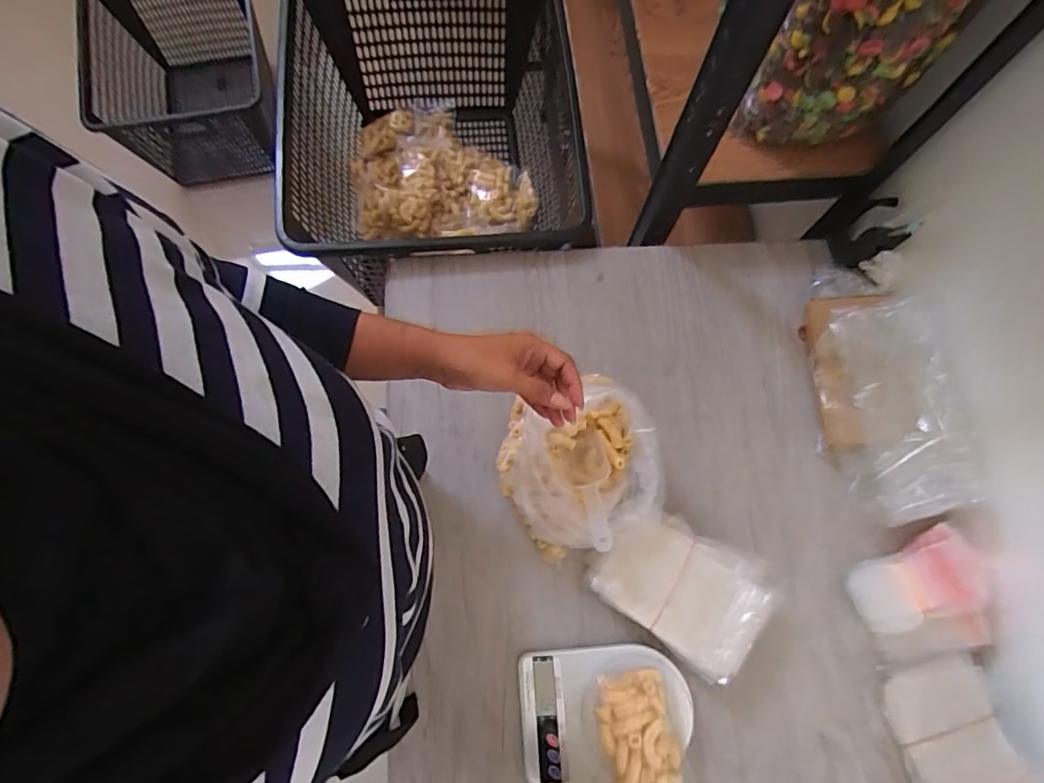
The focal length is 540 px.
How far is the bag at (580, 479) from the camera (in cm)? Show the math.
Opposite edges: (587, 374), (587, 549)
True span ≈ 20.2 cm
Span in pixels = 549 - 374 = 175 px
Depth = focal length × true span / span in pixels = 540 × 20.2 / 175 = 62.3 cm
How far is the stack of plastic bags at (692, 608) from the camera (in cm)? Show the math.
Opposite edges: (617, 531), (757, 640)
True span ≈ 20.2 cm
Span in pixels = √((757 - 617)² + (640 - 531)²) = 177 px
Depth = focal length × true span / span in pixels = 540 × 20.2 / 177 = 61.6 cm
